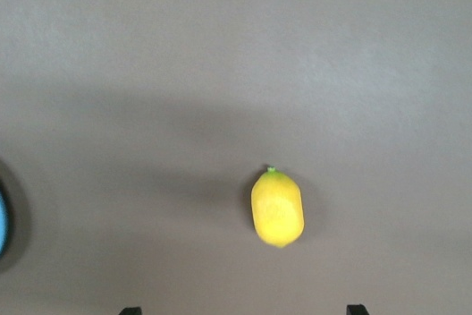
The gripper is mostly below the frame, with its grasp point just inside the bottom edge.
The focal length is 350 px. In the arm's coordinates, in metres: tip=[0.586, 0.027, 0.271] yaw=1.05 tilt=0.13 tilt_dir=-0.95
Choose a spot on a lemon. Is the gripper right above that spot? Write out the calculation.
Lemon: at (275, 195)
Going straight down, the gripper lands at: (266, 194)
Gap right in the picture ≈ 0.009 m
Gap up in the picture ≈ -0.002 m
Picture right, in the arm's axes = (cos(yaw), sin(yaw)) = (cos(1.05), sin(1.05)) = (0.498, 0.867)
Picture up, in the arm's axes = (-sin(yaw), cos(yaw)) = (-0.867, 0.498)
Move = gap right * picture right + gap up * picture up = 0.009 * (0.498, 0.867) + (-0.002) * (-0.867, 0.498) = (0.006, 0.007) m
Target = tip + move = (0.586, 0.027) + (0.006, 0.007) = (0.592, 0.034) m
Length of the move = sqrt(0.006^2 + 0.007^2) = 0.009 m
Lined up (within 0.02 m)? 0.009 < 0.02, so yes
